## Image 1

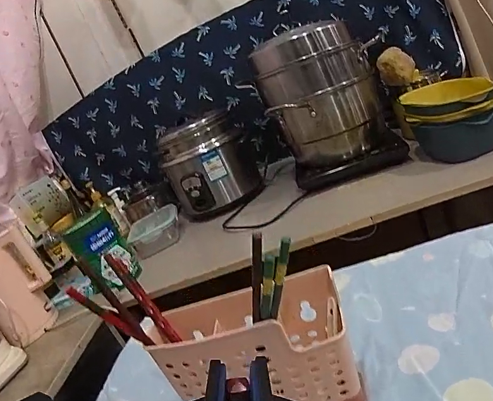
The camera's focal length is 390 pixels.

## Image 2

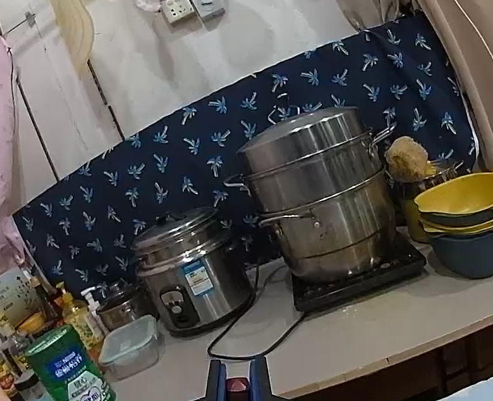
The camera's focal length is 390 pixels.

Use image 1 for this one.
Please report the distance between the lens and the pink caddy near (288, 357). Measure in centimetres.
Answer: About 32.1 cm.
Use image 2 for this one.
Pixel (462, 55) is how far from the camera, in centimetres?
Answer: About 86.2 cm.
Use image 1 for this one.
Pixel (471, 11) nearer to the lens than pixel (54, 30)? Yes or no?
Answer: Yes.
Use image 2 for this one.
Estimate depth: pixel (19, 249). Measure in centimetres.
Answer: About 118.0 cm.
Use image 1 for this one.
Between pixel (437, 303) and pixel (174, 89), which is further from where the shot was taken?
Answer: Pixel (174, 89).
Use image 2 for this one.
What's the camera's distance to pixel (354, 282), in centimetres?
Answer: About 73.6 cm.
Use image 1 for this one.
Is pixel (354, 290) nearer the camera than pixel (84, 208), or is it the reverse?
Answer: Pixel (354, 290).
